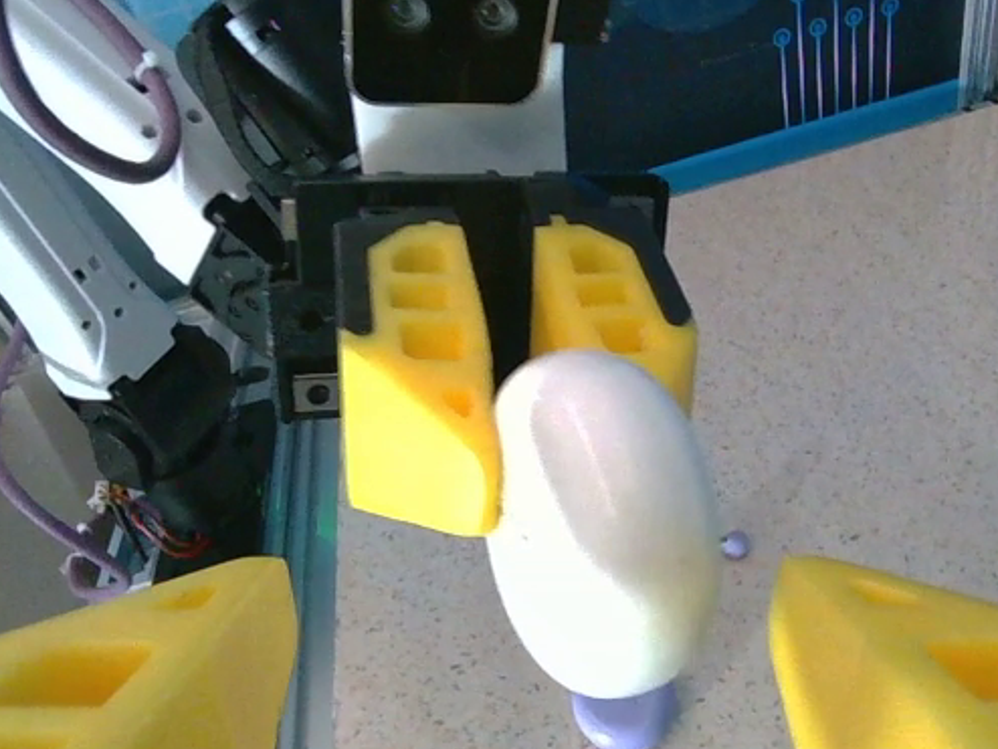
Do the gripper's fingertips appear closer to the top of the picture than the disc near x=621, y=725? yes
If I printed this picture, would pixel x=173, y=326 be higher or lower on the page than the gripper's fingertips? higher
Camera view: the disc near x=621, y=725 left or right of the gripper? right
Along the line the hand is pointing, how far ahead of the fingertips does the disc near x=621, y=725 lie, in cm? 17.0cm
